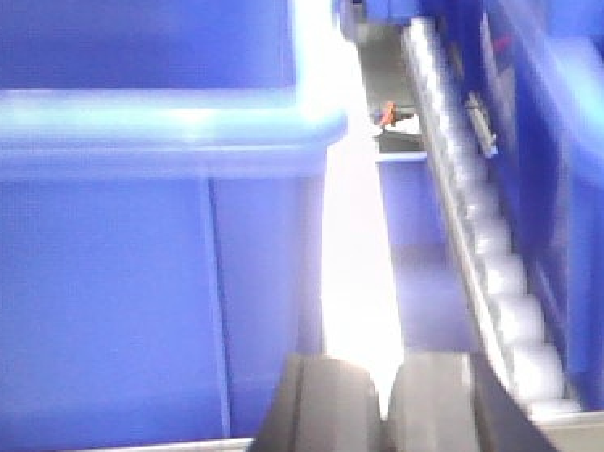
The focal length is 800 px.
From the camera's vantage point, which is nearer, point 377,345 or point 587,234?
point 587,234

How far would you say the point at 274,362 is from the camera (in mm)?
325

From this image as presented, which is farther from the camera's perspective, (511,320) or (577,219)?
(511,320)

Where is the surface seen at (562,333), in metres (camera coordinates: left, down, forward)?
(-0.126, 0.052, 0.380)

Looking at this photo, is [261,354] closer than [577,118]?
No

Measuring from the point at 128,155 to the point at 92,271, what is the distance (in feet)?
0.194

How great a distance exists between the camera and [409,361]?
0.108 m

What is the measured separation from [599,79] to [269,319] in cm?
15.0

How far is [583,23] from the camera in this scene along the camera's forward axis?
291mm

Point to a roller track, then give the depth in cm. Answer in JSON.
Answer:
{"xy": [488, 237], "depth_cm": 46.9}

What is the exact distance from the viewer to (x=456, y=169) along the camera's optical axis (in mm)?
542

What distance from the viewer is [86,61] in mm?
573

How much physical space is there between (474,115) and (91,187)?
1.210 feet

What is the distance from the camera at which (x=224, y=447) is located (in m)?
0.345

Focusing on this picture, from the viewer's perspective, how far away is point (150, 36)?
1.853ft

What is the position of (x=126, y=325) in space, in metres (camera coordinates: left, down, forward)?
(0.065, 0.037, 0.306)

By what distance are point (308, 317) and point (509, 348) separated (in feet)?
0.433

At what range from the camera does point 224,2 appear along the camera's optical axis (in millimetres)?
554
